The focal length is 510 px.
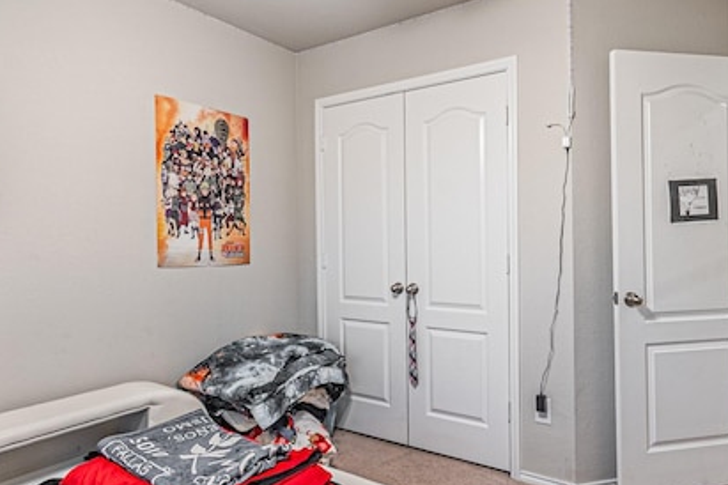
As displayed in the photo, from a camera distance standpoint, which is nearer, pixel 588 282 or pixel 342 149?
pixel 588 282

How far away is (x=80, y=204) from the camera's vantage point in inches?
96.1

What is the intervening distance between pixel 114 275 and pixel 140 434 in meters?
0.92

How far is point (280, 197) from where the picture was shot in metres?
3.42

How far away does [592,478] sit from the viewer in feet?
7.83

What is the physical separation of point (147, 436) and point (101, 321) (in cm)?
82

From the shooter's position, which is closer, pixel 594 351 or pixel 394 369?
pixel 594 351

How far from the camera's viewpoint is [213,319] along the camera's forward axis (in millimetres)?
2999

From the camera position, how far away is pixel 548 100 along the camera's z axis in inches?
97.6

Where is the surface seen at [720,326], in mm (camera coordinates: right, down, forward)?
(1719, 406, 2307)

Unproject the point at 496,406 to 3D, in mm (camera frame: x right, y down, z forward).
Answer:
(724, 884, 2686)

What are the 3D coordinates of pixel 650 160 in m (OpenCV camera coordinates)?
(1.36, -0.39, 2.31)

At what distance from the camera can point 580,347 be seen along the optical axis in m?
2.41

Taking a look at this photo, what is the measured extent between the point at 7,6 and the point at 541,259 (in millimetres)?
2575

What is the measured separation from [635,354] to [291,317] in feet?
6.97

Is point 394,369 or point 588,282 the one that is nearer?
point 588,282

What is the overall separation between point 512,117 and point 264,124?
1.57m

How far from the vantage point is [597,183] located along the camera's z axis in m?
2.42

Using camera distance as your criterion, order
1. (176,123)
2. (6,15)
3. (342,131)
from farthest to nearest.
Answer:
(342,131) → (176,123) → (6,15)

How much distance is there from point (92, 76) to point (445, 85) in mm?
1748

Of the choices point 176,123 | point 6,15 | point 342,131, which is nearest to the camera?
point 6,15

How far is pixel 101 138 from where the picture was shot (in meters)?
2.52

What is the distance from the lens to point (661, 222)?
7.55ft
